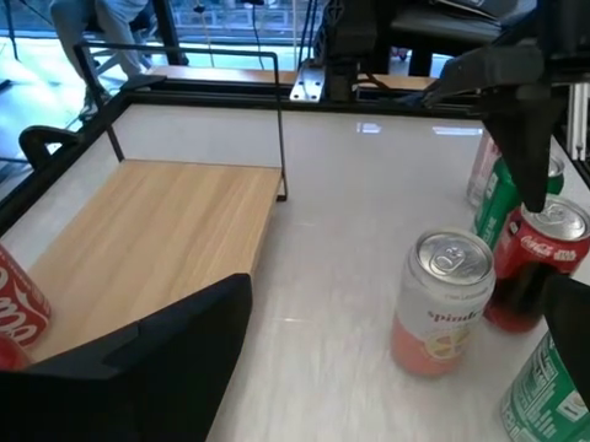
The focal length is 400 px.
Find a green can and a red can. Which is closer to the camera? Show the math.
Green can: pixel (545, 413), depth ≈ 25.6 cm
Red can: pixel (545, 243), depth ≈ 29.5 cm
Comparison: 25.6 < 29.5
Answer: green can
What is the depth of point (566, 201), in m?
0.32
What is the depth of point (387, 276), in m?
0.42
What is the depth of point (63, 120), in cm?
242.5
